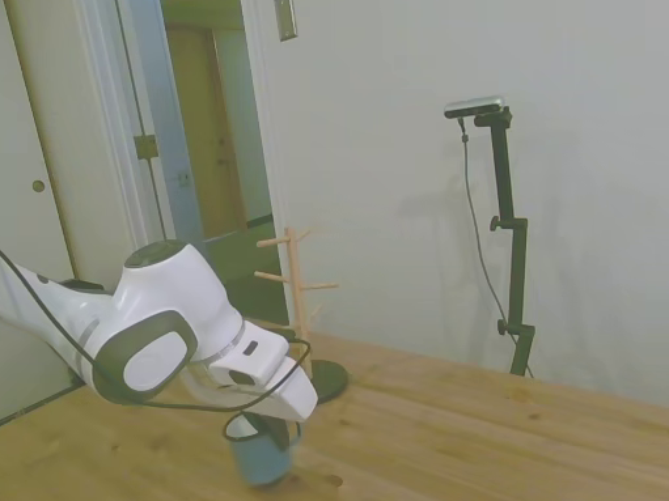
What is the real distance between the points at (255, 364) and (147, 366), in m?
0.120
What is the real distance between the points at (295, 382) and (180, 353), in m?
0.140
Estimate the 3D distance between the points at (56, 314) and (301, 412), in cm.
29.8
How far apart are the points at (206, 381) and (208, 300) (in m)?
0.109
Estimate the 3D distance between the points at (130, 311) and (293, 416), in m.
0.230
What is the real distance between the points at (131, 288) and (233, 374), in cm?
15.0
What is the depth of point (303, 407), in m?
0.601
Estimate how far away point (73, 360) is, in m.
0.548
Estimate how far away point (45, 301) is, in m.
0.562
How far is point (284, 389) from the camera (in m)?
0.585
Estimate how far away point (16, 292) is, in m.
0.537
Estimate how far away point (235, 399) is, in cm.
66.4
